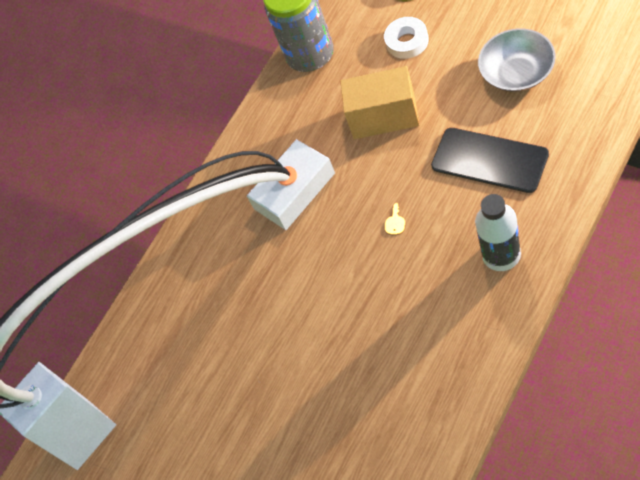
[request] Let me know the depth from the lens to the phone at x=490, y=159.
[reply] about 4.7 feet
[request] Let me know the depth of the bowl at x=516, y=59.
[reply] about 5.0 feet
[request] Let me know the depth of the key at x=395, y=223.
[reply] about 4.7 feet
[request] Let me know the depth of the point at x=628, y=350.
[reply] about 7.3 feet
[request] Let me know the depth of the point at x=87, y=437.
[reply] about 4.4 feet
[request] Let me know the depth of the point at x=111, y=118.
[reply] about 9.4 feet
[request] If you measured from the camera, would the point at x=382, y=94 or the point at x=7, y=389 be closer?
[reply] the point at x=7, y=389
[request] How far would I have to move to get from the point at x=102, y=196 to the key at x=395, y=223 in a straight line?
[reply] about 4.9 feet
